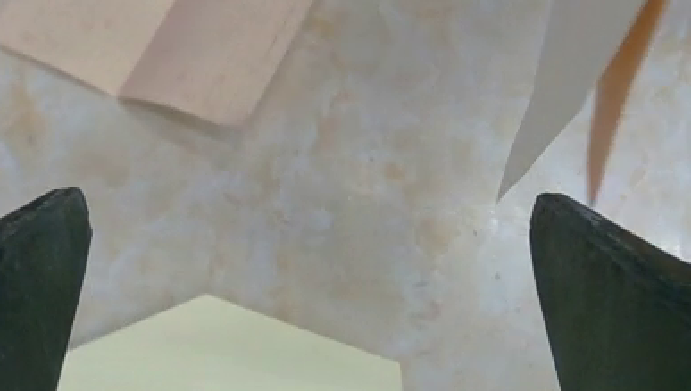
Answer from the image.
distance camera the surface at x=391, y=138 49.9 cm.
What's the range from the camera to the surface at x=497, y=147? Approximately 50.3 cm.
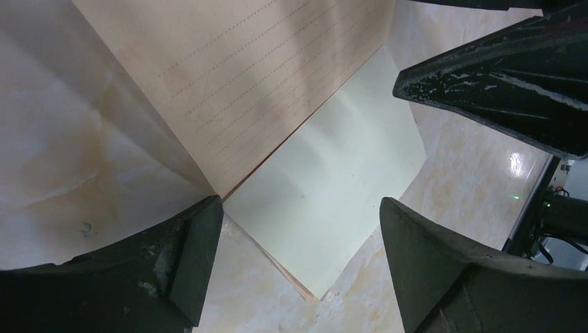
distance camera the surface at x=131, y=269 7.1 cm.
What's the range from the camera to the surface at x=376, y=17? Approximately 19.2 cm.
